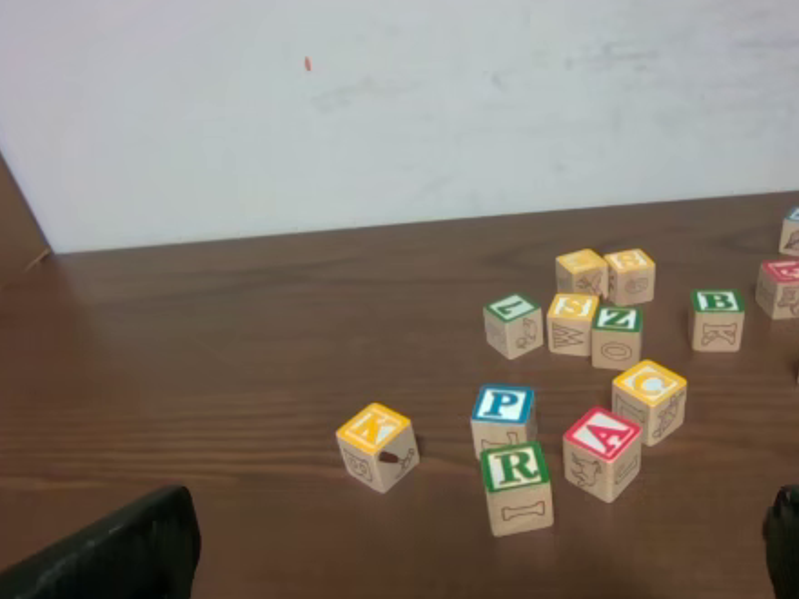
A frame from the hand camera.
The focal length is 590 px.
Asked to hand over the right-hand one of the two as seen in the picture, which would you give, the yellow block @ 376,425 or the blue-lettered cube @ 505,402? the blue-lettered cube
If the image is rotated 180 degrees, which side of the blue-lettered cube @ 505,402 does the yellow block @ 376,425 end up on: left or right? right
